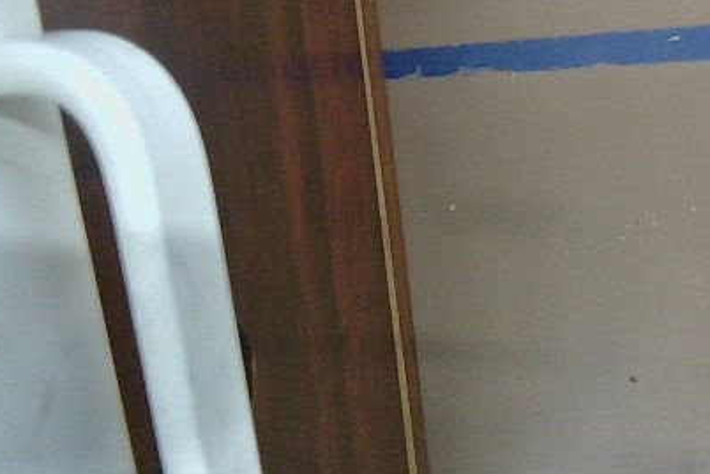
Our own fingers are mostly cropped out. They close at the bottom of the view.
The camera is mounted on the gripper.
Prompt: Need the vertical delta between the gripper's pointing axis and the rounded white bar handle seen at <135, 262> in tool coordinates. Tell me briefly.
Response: Approximately 4.9 centimetres up.

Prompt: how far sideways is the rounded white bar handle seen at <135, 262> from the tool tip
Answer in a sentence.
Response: It's 4.9 centimetres left.

